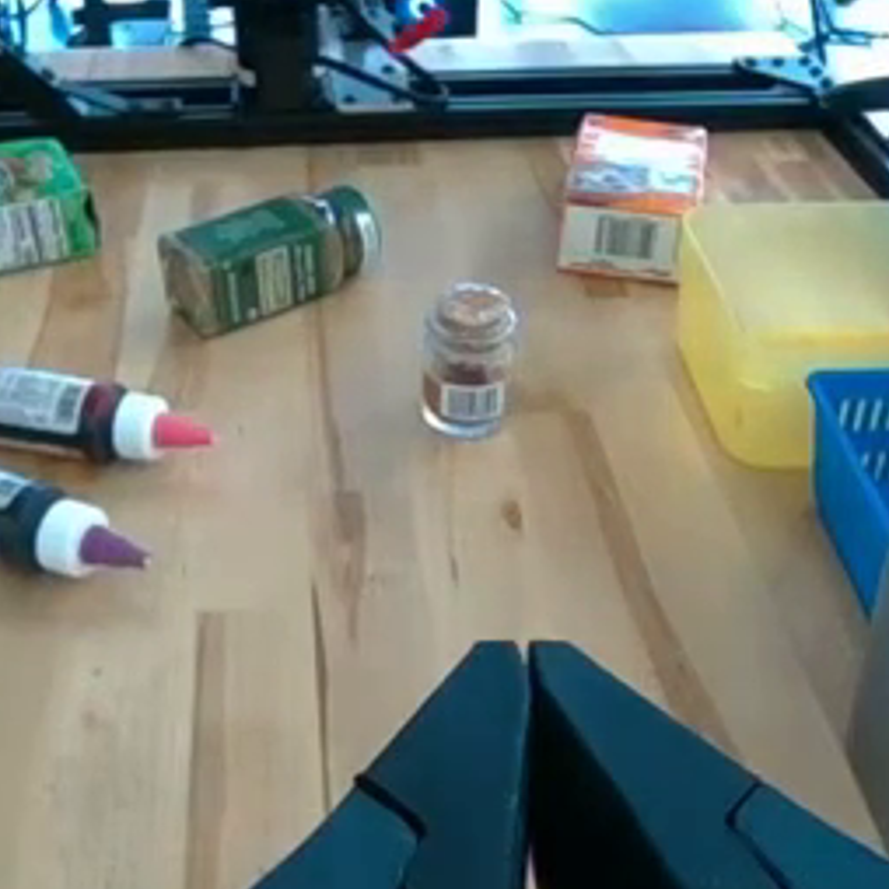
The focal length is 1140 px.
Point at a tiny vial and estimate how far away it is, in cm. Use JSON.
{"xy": [470, 323], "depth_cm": 48.1}
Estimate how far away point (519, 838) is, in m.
0.070
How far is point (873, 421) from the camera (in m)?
0.461
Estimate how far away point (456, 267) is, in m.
0.625
